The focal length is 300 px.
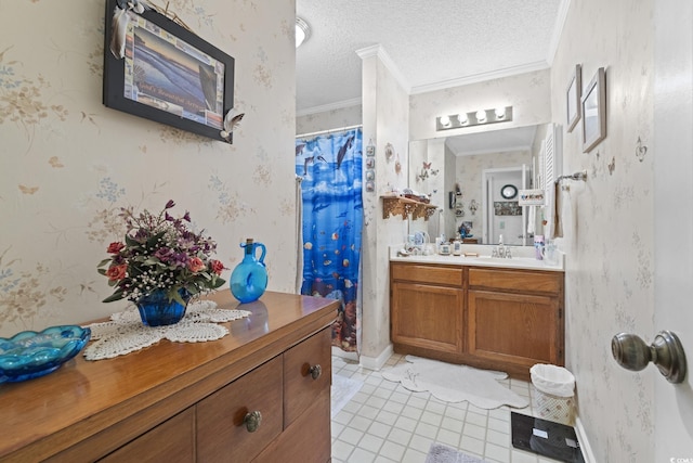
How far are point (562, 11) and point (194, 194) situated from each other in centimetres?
251

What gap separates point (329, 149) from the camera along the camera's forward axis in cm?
268

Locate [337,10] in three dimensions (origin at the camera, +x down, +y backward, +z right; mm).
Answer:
(-1458, -2012, -61)

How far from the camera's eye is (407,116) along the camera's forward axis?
3.20m

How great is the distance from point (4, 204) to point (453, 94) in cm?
322

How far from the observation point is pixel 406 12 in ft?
6.64

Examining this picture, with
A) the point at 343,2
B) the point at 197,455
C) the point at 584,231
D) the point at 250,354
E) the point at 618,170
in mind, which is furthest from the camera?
the point at 343,2

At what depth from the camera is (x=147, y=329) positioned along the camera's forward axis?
0.69 metres

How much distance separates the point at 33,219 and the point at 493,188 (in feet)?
10.3

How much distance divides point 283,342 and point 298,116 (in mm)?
3504

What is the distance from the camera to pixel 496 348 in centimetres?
235

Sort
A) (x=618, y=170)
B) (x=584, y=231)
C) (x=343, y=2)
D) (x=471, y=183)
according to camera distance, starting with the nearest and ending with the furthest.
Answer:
(x=618, y=170), (x=584, y=231), (x=343, y=2), (x=471, y=183)

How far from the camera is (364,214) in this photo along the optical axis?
2.56m

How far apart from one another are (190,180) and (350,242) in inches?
67.0

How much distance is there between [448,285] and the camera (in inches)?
98.7

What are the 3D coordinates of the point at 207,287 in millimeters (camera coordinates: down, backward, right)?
(138, -746, -340)

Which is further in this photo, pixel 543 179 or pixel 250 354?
pixel 543 179

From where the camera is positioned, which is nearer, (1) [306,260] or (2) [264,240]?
(2) [264,240]

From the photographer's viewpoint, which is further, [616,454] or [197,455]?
[616,454]

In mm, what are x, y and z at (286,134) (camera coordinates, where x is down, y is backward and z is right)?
(-447, -1414, -279)

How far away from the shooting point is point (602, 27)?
1298mm

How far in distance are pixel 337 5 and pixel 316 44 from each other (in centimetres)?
44

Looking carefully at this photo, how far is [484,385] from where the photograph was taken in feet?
7.25
